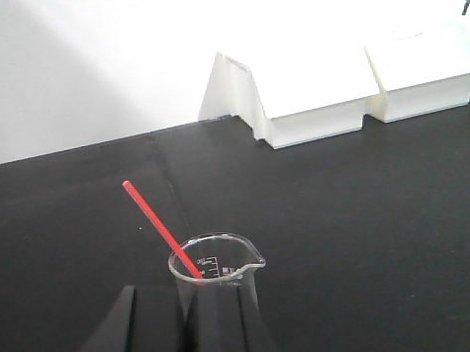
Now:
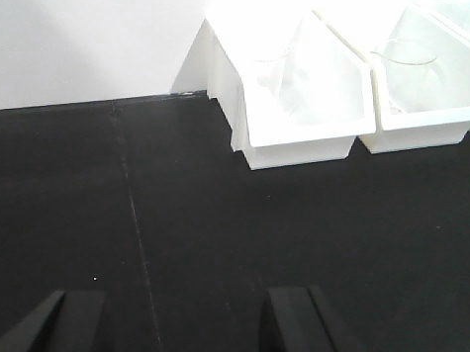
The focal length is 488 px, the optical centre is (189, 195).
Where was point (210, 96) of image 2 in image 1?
[232, 114]
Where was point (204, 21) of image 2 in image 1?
[217, 54]
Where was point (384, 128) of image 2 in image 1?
[386, 88]
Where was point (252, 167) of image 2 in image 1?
[275, 147]
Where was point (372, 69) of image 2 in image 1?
[365, 47]
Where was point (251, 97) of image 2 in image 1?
[261, 79]
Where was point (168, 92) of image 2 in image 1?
[196, 120]
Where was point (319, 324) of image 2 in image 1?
on the gripper
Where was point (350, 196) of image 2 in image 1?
[369, 149]
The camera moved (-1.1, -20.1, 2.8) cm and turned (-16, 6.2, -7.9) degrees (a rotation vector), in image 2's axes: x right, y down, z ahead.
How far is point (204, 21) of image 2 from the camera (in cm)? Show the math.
Same point in image 1: (217, 54)
Lens distortion: small
Without the rotation = (217, 54) rotated by (16, -6.2, 7.9) degrees = (196, -108)
Disparity in y = -108 - 21 = -129 px
Pixels from centre = -108 - 195 = -303 px
Depth = (focal length · move down - pixels from centre · move ahead) / disparity = (488 · (-20.1) - (-303) · 2.8) / (-129) = (-9808.8 - (-848.4)) / (-129) = -8960.4 / (-129) = 69.5 cm
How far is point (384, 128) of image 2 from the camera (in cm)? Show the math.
Same point in image 1: (386, 88)
Lens distortion: small
Without the rotation = (386, 88) rotated by (16, -6.2, 7.9) degrees = (366, -32)
Disparity in y = -32 - 128 = -160 px
Pixels from centre = -32 - 195 = -227 px
Depth = (focal length · move down - pixels from centre · move ahead) / disparity = (488 · (-20.1) - (-227) · 2.8) / (-160) = (-9808.8 - (-635.6)) / (-160) = -9173.2 / (-160) = 57.3 cm
